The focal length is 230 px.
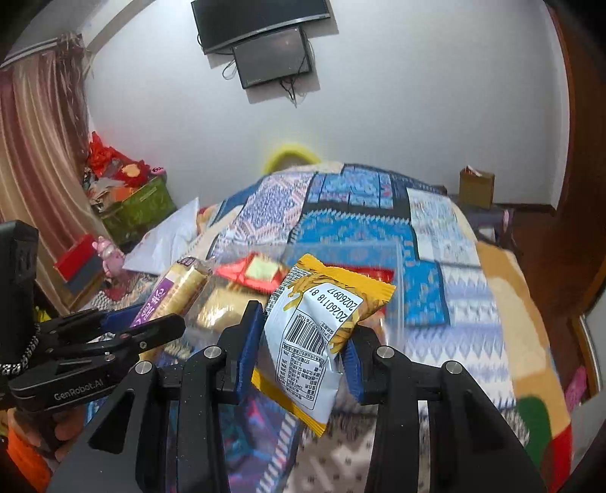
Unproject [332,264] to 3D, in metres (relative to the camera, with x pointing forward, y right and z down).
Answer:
(0.291, 0.045, 0.017)

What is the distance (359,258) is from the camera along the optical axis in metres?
0.284

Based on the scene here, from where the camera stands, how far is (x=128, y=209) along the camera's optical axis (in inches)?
47.93

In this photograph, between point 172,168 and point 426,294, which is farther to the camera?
point 172,168

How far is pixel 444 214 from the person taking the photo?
42.5cm

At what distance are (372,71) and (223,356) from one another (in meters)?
1.365

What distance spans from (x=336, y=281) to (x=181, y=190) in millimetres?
1822

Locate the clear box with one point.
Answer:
(394,303)

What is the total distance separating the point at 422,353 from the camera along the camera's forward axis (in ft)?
0.710

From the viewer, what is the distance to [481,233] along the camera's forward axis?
955 millimetres

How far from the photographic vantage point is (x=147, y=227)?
1162 mm

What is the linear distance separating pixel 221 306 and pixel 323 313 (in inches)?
7.33

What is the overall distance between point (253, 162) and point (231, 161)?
0.495 ft

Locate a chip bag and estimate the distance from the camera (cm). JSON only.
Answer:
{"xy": [322, 334], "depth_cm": 8.9}

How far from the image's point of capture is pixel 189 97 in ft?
3.754

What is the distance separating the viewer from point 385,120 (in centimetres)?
108.1

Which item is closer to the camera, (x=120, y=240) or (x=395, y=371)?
(x=395, y=371)

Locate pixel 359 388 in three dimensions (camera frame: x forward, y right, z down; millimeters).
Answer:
(64, 20, 44)

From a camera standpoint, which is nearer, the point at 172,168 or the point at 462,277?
the point at 462,277
